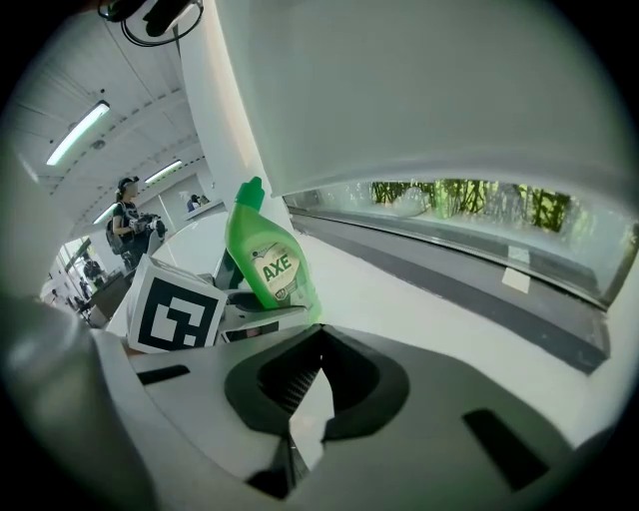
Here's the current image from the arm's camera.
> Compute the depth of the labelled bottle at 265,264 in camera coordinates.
That's 17.3cm.
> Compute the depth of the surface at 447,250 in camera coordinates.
That's 22.0cm.
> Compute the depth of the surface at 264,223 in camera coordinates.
That's 16.4cm.
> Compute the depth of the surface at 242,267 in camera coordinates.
That's 16.5cm.
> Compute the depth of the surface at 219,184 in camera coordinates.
That's 41.9cm.
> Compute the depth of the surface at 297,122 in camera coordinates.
That's 16.4cm.
